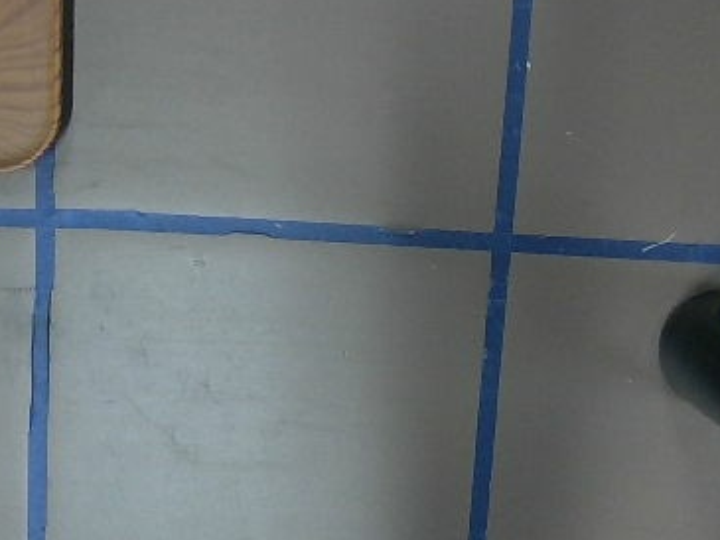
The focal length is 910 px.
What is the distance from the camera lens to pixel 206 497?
0.497 meters

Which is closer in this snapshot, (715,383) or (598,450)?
(715,383)

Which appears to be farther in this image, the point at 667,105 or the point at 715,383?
the point at 667,105

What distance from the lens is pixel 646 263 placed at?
19.31 inches

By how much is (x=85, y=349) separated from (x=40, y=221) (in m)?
0.073

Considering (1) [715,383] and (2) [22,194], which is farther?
(2) [22,194]

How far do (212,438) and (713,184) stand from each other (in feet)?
0.975

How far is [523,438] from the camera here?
0.500 metres

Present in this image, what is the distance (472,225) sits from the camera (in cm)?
48.4

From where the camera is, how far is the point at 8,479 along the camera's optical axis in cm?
49.1

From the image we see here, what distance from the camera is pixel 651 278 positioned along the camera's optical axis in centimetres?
49.2

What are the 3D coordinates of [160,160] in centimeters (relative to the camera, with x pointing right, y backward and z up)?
(-10.4, -47.1, 5.7)

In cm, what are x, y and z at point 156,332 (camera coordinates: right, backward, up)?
(-10.9, -48.3, -3.3)

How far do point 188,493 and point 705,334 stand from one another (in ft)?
0.916

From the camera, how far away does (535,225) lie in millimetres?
485

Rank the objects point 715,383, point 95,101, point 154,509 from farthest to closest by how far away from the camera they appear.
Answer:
point 154,509 → point 95,101 → point 715,383

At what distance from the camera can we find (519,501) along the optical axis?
1.657 ft

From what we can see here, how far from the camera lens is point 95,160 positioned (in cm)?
47.0

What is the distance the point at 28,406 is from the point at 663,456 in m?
0.345

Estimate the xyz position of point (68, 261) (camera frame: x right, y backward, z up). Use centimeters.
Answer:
(-15.5, -47.6, 0.5)

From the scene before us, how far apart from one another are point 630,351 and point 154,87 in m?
0.287

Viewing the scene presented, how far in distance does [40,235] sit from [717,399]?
0.343 m

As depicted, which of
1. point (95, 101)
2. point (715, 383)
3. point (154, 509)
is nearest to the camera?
point (715, 383)
